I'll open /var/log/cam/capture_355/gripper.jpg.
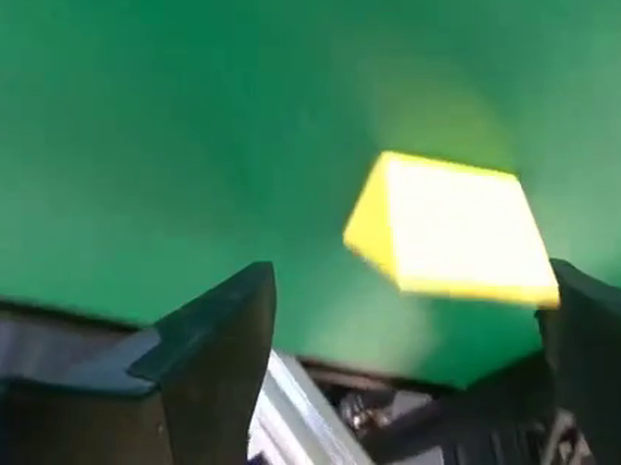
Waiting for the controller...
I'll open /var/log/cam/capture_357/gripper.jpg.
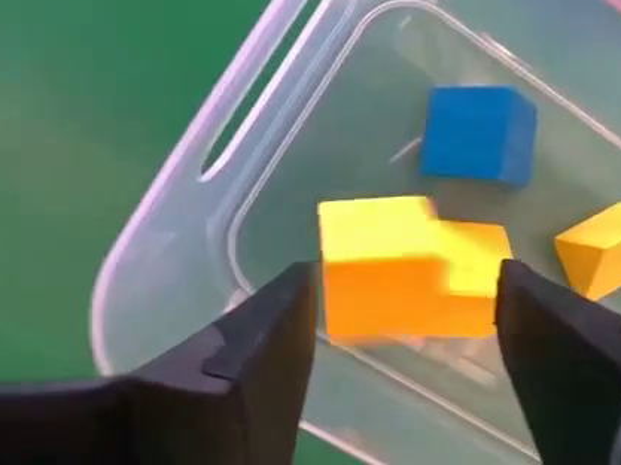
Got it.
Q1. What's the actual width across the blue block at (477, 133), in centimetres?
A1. 3.8

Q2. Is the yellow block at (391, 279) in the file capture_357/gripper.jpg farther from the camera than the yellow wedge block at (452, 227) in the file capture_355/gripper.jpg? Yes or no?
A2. Yes.

